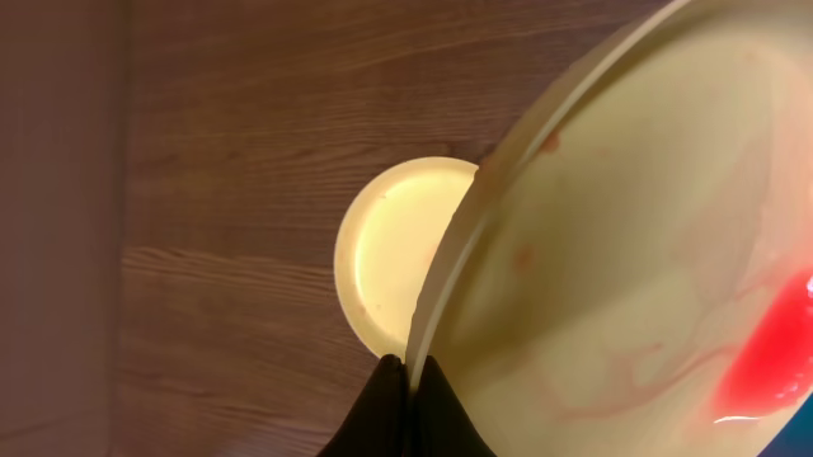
Query: The yellow-green plate at (610, 254), relative to the gripper: left side or right side?
a: left
b: right
Result: b: right
Query: What's the depth to the yellow-green plate at (610, 254)?
a: 114 mm
b: 161 mm
Result: a: 114 mm
